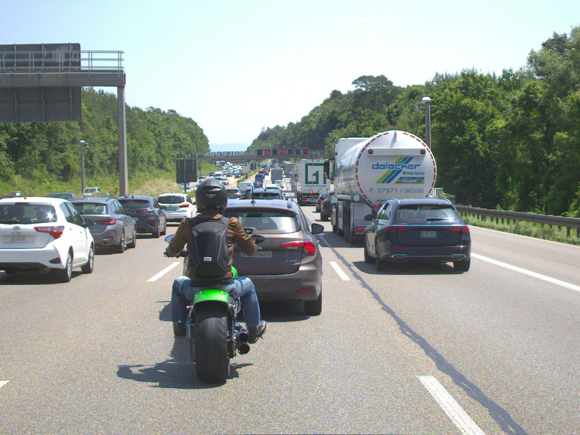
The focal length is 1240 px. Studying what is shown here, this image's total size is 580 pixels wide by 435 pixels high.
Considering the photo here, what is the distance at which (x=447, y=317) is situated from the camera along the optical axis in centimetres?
1576

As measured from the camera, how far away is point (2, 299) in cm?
1832

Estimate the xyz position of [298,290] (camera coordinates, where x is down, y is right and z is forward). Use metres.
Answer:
(0.86, 0.10, 14.85)

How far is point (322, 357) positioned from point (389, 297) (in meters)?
7.31

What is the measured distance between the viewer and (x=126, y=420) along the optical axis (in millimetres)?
8417

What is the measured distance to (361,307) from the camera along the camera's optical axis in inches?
674

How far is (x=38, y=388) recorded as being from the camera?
9.87 m

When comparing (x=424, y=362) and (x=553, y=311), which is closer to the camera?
(x=424, y=362)

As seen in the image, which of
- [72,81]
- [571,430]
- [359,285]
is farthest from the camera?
[72,81]

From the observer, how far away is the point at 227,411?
9.09 m

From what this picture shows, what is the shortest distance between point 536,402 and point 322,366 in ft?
8.09

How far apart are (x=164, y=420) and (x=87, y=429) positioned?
2.20 feet

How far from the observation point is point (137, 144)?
63802mm

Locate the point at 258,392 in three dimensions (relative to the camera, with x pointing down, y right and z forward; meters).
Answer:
(1.36, -0.25, 9.73)

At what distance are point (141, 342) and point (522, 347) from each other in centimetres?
393

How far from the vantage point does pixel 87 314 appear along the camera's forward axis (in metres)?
16.0

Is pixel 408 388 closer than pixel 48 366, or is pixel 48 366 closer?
pixel 408 388

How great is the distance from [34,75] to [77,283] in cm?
4374

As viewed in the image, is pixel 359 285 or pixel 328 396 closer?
pixel 328 396

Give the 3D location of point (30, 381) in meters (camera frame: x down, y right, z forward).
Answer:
(1.35, -2.14, 10.30)

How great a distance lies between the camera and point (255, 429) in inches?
323

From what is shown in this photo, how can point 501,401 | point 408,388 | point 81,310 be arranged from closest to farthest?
point 501,401 → point 408,388 → point 81,310

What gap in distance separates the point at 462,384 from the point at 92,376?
10.2 feet
